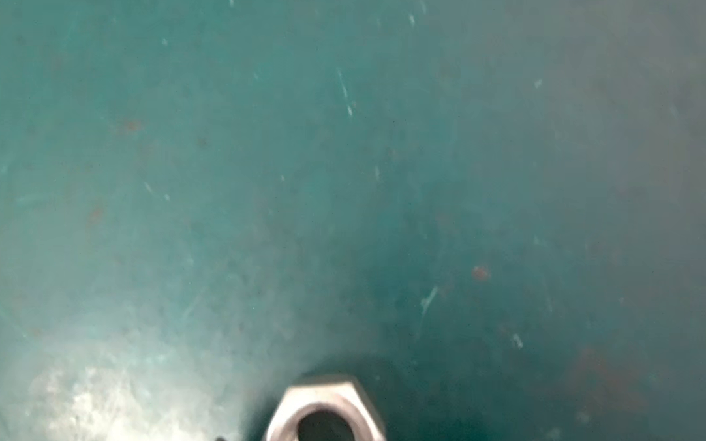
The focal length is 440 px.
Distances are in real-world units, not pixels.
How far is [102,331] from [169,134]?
0.051 meters

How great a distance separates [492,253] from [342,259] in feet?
0.121

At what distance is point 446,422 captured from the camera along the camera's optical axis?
0.339 ft

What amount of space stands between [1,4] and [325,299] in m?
0.122

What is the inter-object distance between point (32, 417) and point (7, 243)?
1.69 inches

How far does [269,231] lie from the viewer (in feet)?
0.370

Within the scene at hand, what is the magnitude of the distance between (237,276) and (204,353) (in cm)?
1.9

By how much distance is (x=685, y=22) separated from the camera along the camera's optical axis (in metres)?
0.115

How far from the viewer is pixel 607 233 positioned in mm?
108

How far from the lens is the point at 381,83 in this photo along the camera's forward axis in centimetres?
11.7

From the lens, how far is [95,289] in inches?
4.45

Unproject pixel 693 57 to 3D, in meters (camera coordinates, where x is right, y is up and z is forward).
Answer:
(0.087, 0.039, 0.114)

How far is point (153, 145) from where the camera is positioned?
0.118m

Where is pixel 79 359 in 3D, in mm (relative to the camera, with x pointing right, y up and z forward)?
(-70, -33, 111)

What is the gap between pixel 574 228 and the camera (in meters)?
0.109

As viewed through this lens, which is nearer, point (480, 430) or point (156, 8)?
point (480, 430)

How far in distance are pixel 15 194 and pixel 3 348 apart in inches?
1.48

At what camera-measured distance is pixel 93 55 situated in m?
0.122

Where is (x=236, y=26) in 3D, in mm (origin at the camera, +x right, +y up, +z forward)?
(-32, 50, 121)
